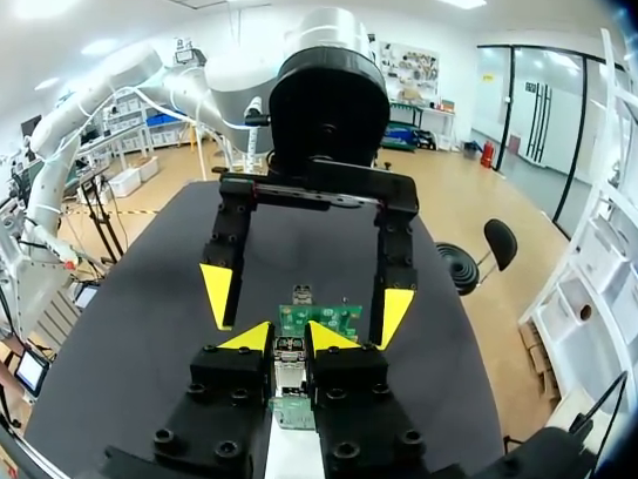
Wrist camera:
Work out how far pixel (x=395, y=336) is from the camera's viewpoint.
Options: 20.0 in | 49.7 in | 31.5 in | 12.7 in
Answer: 12.7 in
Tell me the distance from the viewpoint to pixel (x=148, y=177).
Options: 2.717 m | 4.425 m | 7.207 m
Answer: 2.717 m
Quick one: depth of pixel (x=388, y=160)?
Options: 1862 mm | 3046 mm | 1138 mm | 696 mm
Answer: 3046 mm
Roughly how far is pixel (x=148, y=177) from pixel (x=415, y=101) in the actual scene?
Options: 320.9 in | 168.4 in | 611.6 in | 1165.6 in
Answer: 168.4 in
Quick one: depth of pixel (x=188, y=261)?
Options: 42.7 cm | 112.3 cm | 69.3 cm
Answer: 42.7 cm
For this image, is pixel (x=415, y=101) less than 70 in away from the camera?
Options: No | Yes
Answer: No
